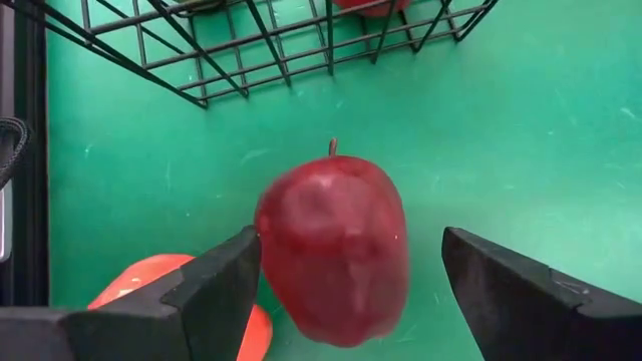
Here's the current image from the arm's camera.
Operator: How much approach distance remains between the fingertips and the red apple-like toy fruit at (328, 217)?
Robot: About 0.007 meters
